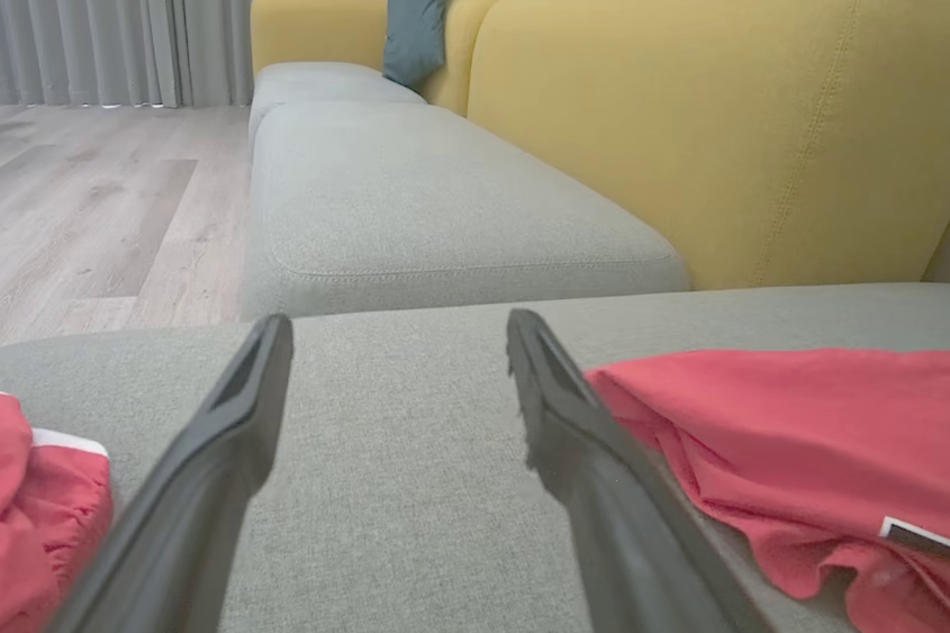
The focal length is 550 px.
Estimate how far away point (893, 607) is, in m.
0.213
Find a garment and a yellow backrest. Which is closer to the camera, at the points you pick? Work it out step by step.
Garment: pixel (868, 455), depth: about 22.0 cm
Yellow backrest: pixel (762, 104), depth: about 64.4 cm
Compare the depths: 22.0 < 64.4
Answer: garment
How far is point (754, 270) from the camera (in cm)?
68.6
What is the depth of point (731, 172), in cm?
69.2
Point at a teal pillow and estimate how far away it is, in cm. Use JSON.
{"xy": [413, 59], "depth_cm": 184.5}
